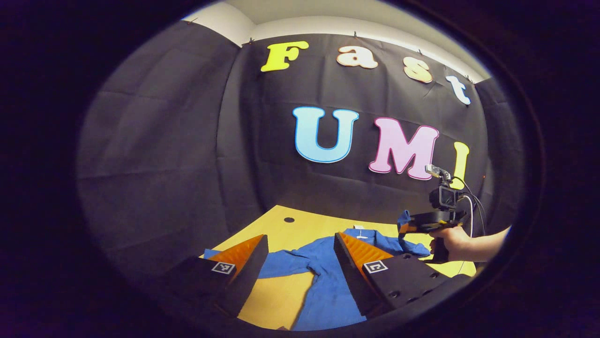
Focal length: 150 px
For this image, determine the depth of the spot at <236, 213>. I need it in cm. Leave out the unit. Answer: 98.3
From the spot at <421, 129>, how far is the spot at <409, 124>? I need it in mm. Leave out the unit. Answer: 76
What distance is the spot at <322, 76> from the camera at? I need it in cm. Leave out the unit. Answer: 67.4
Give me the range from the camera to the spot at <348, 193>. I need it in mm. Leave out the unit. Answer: 767
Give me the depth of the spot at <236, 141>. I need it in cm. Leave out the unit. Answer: 85.4
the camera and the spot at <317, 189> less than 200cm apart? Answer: Yes
